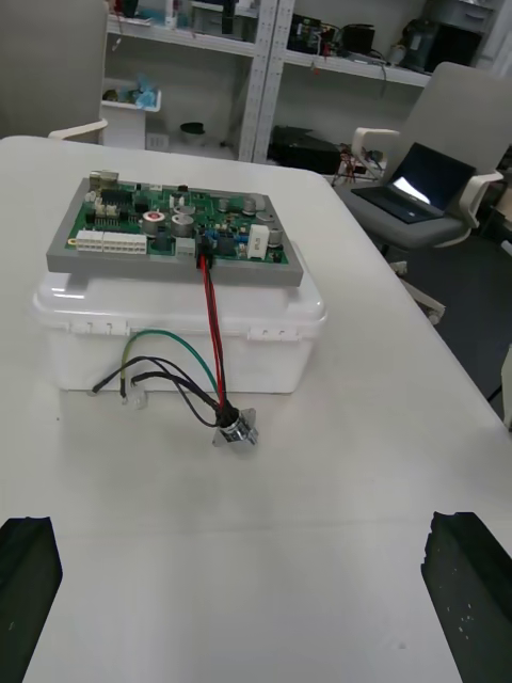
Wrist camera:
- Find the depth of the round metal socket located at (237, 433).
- 35.0 cm
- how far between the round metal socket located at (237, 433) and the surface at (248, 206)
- 21.4 cm
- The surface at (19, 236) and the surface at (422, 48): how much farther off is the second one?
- 197.3 cm
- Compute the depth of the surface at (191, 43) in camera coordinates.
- 233.5 cm
